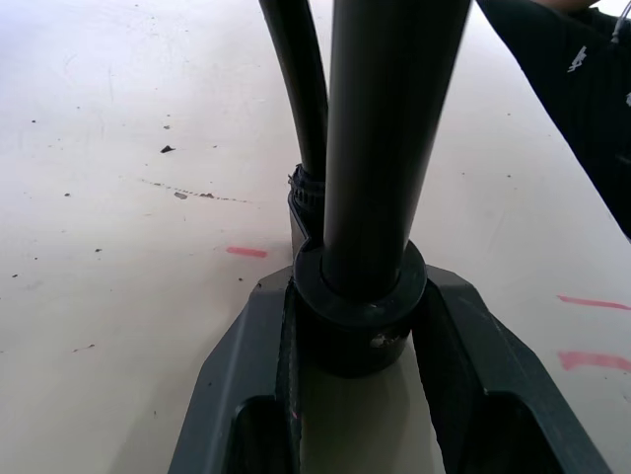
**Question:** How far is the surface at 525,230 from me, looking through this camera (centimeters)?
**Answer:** 13.3 centimeters.

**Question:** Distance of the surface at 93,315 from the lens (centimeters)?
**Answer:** 9.7 centimeters.

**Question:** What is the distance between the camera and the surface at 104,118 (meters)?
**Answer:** 0.152 meters.

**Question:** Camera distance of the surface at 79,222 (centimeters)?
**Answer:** 11.6 centimeters.

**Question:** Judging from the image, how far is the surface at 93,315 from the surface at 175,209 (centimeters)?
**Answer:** 4.0 centimeters.

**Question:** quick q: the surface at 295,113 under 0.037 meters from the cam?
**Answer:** Nope.

